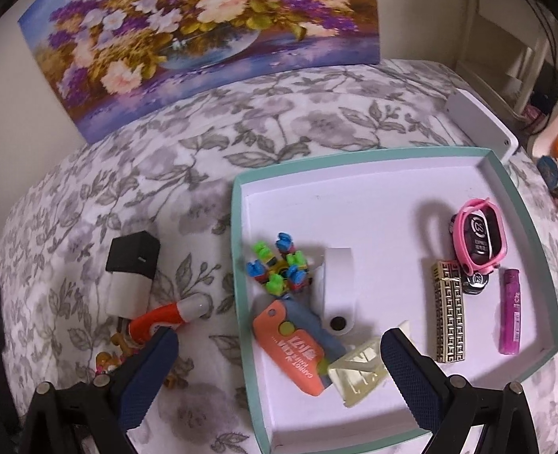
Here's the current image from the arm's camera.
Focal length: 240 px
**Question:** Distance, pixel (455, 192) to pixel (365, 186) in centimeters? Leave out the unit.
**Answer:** 10.1

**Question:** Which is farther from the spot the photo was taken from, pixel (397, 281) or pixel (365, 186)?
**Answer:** pixel (365, 186)

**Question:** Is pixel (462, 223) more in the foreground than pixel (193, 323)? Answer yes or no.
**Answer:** Yes

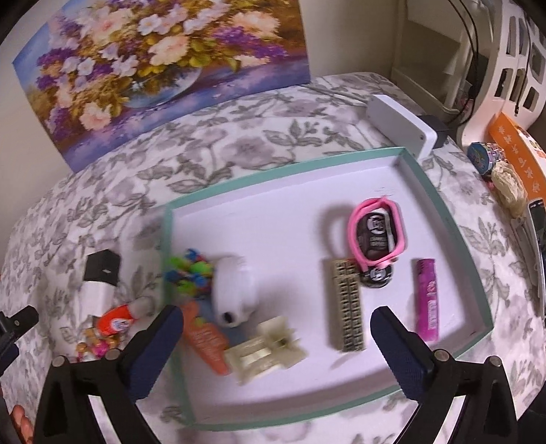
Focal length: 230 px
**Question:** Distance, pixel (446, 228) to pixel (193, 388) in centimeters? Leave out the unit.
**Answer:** 30.0

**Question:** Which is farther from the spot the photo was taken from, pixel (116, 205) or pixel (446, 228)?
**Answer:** pixel (116, 205)

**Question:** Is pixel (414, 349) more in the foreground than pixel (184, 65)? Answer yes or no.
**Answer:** Yes

